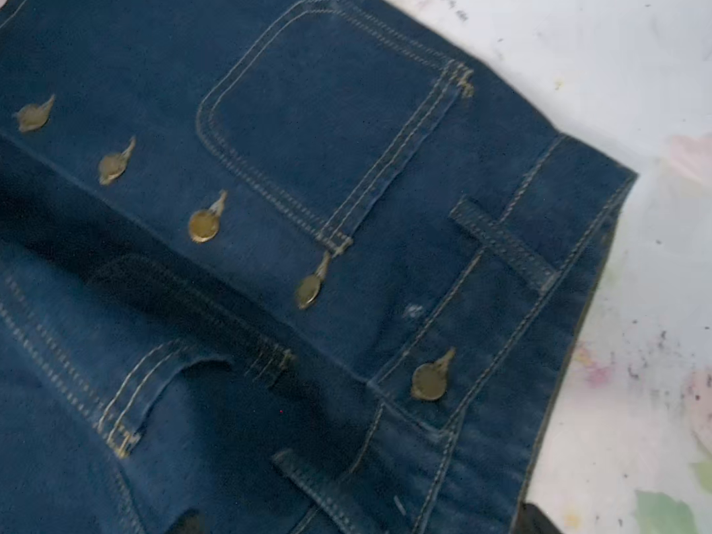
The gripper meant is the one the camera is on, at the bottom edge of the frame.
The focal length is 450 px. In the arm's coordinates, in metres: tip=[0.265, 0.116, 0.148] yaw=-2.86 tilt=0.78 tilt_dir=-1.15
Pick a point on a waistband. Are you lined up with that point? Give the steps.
Waistband: pixel (482, 340)
Spot straight below the gripper: (383, 465)
Offset right in the image ≈ 0.052 m
Offset up in the image ≈ 0.058 m
Image right, in the arm's axes = (cos(yaw), sin(yaw)) = (cos(-2.86), sin(-2.86)) = (-0.961, -0.278)
Image up, in the arm's axes = (-sin(yaw), cos(yaw)) = (0.278, -0.961)
Move = offset right × image right + offset up × image up = 0.052 × (-0.961, -0.278) + 0.058 × (0.278, -0.961) = (-0.034, -0.070) m
Target = tip + move = (0.265, 0.116) + (-0.034, -0.070) = (0.231, 0.046) m
Distance to move = √((-0.034)² + (-0.070)²) = 0.078 m
Lined up (within 0.02 m)? 0.078 ≥ 0.02, so no
